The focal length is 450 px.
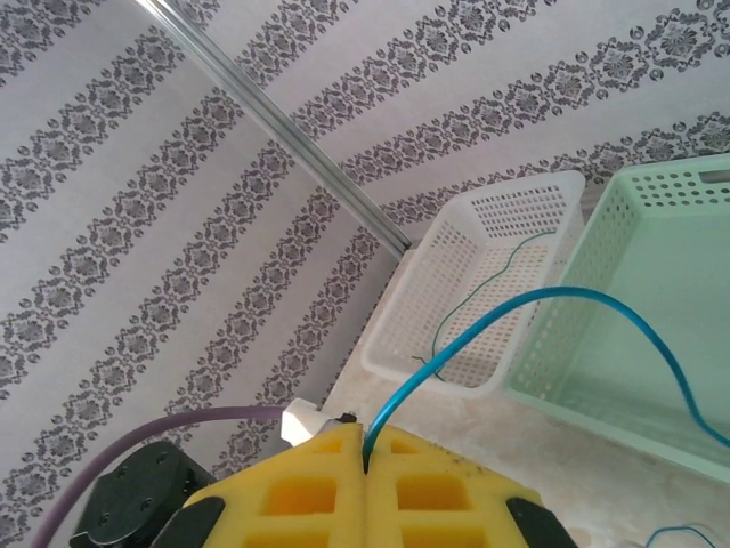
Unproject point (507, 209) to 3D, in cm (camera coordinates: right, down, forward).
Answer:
(23.0, -11.3, 72.8)

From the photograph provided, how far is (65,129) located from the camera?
685 mm

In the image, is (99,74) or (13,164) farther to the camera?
(99,74)

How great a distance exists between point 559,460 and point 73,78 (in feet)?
2.845

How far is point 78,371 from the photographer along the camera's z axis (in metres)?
0.688

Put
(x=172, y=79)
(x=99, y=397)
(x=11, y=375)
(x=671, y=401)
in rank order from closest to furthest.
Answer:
(x=671, y=401), (x=11, y=375), (x=99, y=397), (x=172, y=79)

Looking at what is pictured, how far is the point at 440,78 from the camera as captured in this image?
2.097 ft

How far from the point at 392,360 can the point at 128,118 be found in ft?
1.927

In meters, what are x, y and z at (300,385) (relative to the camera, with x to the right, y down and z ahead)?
(-0.131, 0.215, 0.909)

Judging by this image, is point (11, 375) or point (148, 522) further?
point (11, 375)

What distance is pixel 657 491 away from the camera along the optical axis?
41.2 centimetres

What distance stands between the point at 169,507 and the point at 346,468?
0.669 ft

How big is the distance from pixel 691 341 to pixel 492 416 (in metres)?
0.242

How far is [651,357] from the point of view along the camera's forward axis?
1.596ft

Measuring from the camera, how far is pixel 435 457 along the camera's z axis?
0.249ft

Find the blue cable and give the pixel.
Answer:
(536, 295)

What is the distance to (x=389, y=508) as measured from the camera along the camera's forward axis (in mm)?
62

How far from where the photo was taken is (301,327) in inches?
36.10
